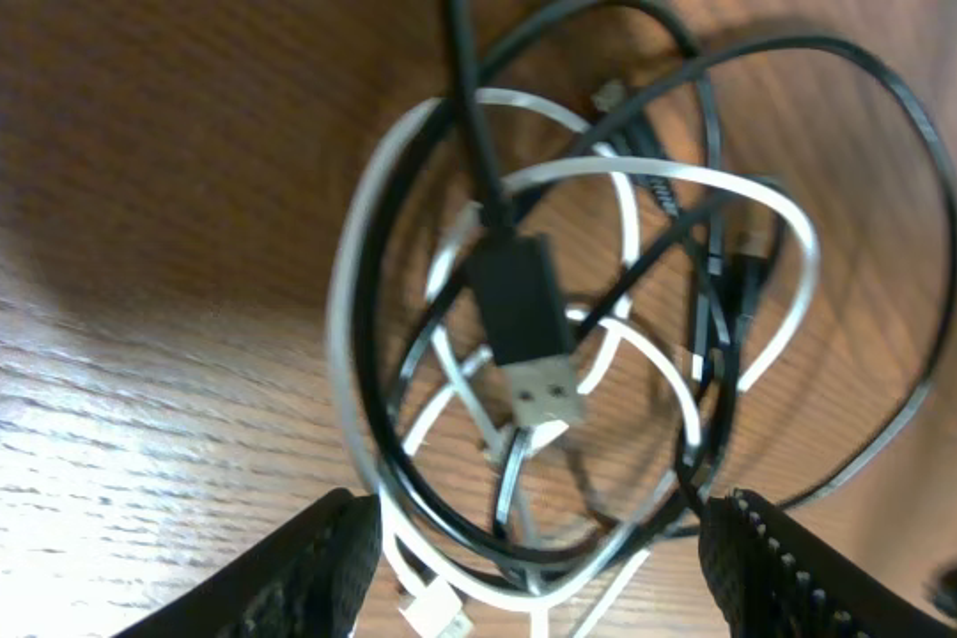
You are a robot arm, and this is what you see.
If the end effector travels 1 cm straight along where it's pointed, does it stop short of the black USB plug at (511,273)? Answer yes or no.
Yes.
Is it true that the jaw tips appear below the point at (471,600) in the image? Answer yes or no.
No.
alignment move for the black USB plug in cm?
0.5 cm to the left and 3.5 cm up in the gripper's own frame.
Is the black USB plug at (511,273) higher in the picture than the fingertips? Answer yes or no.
Yes.
